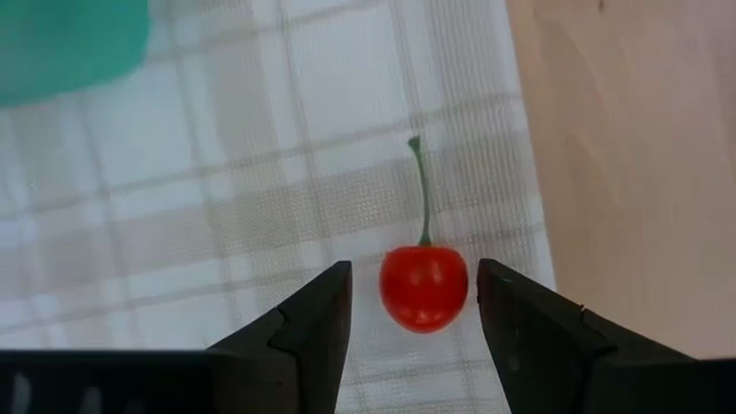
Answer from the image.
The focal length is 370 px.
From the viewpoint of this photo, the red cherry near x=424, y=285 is 0.10m away.
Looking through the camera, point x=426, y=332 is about 0.11m away.
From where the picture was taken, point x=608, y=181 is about 0.11m away.
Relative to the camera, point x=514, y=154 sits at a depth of 0.11m.
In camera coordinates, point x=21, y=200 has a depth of 0.13m.
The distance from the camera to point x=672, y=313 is 0.11m.
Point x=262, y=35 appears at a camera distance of 0.12m.
